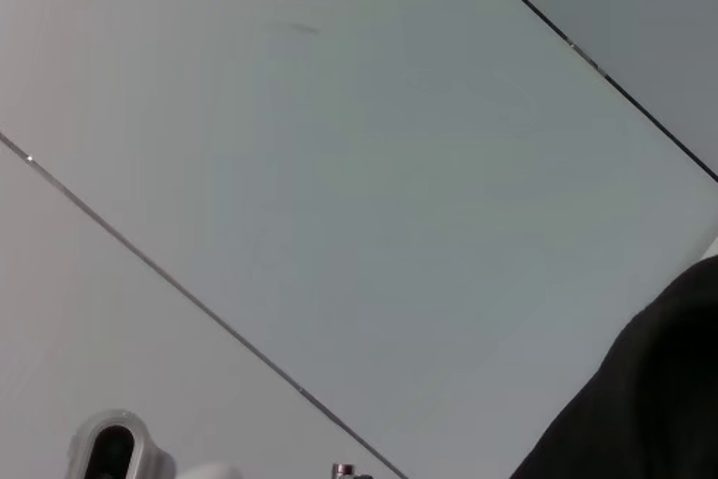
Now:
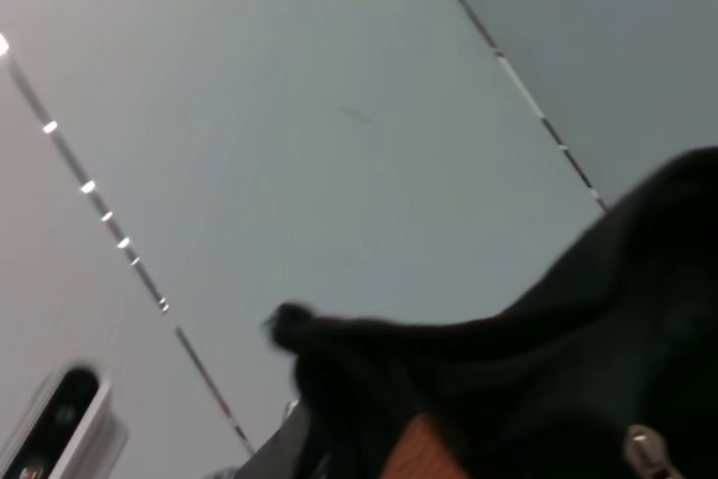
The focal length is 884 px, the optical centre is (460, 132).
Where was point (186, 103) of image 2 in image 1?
[117, 64]
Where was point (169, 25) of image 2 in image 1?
out of view
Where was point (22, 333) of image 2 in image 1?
[34, 338]
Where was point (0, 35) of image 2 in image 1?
out of view
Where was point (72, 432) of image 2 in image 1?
out of view
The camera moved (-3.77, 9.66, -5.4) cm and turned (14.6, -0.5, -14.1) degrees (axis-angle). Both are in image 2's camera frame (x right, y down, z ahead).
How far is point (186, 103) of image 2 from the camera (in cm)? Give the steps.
In image 1: (117, 64)
Lens distortion: small
Without the rotation = (117, 64) rotated by (-14.6, 0.5, 14.1) degrees = (125, 207)
Parallax in y = 207 − 103 = 104 px
Pixels from centre = 207 − 132 = 75 px
Depth = (focal length × move down − pixels from centre × move ahead) / parallax = (884 × 9.66 − 75 × (-5.4)) / 104 = (8539.44 − (-405)) / 104 = 8944.44 / 104 = 86.0 cm
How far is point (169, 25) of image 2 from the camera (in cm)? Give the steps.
In image 1: out of view, so can't triangulate
Depth by eye ≈ 86.2 cm
